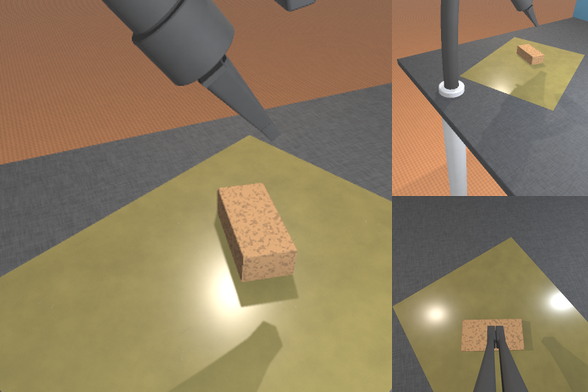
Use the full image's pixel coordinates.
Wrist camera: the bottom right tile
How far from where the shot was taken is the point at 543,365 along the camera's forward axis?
246 mm

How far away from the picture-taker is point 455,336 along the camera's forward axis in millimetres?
258

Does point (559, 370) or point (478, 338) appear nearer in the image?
point (478, 338)

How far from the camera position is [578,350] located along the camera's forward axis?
0.842 ft

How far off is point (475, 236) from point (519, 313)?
262 millimetres

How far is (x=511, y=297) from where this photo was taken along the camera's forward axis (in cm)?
28.8

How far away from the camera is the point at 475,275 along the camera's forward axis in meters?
0.302

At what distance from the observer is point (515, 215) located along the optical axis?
1.195 ft

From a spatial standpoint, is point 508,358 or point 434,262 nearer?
point 508,358

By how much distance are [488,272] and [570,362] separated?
0.291 m

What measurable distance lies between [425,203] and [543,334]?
54.1 cm

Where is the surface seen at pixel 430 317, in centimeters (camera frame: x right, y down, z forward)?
(-14.6, 5.8, 26.8)

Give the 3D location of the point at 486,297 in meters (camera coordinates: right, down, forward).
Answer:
(-0.008, 0.009, 0.286)

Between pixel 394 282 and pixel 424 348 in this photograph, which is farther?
pixel 394 282

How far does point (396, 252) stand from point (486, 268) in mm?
265

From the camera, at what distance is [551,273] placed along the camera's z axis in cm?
30.9

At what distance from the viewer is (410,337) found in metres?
0.255
